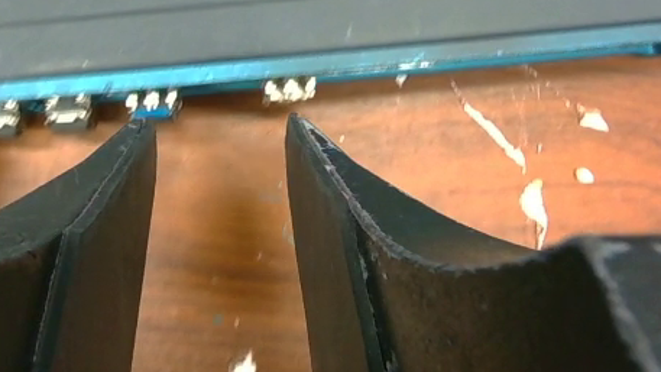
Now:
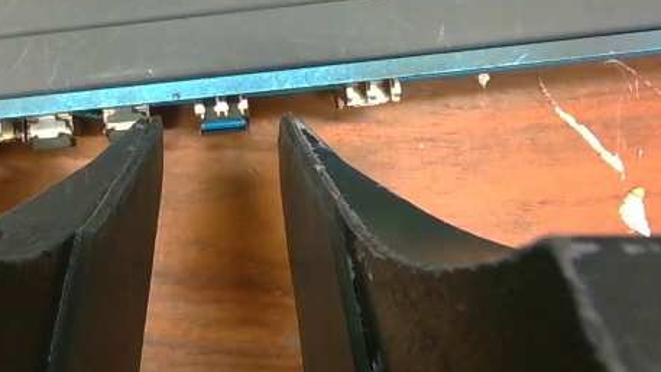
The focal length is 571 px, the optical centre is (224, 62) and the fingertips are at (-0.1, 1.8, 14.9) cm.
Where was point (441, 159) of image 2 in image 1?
[360, 152]
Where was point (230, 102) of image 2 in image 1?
[161, 95]
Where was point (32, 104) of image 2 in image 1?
out of view
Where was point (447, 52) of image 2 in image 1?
[352, 49]
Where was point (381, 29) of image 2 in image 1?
[294, 29]
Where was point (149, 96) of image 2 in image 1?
[83, 87]
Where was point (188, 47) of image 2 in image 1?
[121, 42]
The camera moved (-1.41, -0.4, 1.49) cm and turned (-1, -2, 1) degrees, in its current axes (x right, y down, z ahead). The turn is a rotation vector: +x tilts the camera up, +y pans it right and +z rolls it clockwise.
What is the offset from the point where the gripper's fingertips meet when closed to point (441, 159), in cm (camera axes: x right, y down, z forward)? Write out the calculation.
Same point in image 1: (360, 152)
Lens distortion: small
Corrected for the turn = (360, 152) rotated by (1, 2, -1) degrees = (382, 140)
Parallax in x = 382 - 441 = -59 px
Pixels from centre = 382 - 224 = 158 px
Depth = (focal length * move right - pixels from centre * move ahead) / parallax = (571 * (-1.41) - 158 * 1.49) / (-59) = (-805.11 - 235.42) / (-59) = -1040.53 / (-59) = 17.6 cm
Right of the camera = (x - centre x) * depth / focal length = (441 - 224) * 17.6 / 571 = 6.7 cm
Down from the camera = (y - centre y) * depth / focal length = (159 - 62) * 17.6 / 571 = 3.0 cm
Offset = (right, down, depth) - fingertips = (6.7, 3.0, 17.6) - (-0.1, 1.8, 14.9) = (6.8, 1.2, 2.7) cm
Between the fingers? no
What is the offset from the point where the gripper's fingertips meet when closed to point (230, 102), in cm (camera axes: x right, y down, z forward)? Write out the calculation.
Same point in image 1: (161, 95)
Lens distortion: small
Corrected for the turn = (161, 95) rotated by (1, 2, -1) degrees = (182, 86)
Parallax in x = 182 - 230 = -48 px
Pixels from centre = 182 - 224 = -42 px
Depth = (focal length * move right - pixels from centre * move ahead) / parallax = (571 * (-1.41) - (-42) * 1.49) / (-48) = (-805.11 - (-62.58)) / (-48) = -742.53 / (-48) = 15.5 cm
Right of the camera = (x - centre x) * depth / focal length = (230 - 224) * 15.5 / 571 = 0.2 cm
Down from the camera = (y - centre y) * depth / focal length = (102 - 62) * 15.5 / 571 = 1.1 cm
Offset = (right, down, depth) - fingertips = (0.2, 1.1, 15.5) - (-0.1, 1.8, 14.9) = (0.3, -0.7, 0.6) cm
Between the fingers? maybe
